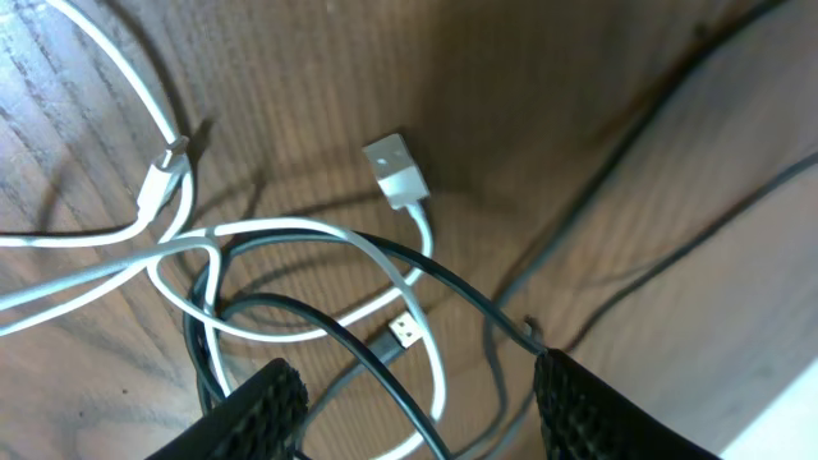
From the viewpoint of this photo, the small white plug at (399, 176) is 14 cm away.
